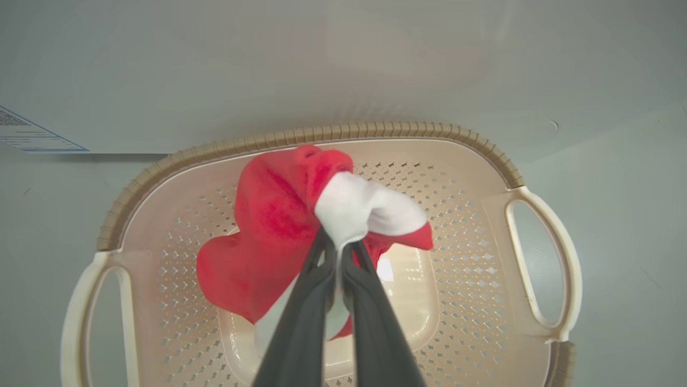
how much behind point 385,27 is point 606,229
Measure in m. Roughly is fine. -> 0.29
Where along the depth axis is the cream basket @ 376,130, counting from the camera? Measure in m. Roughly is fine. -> 0.19
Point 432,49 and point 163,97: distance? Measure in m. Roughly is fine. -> 0.15
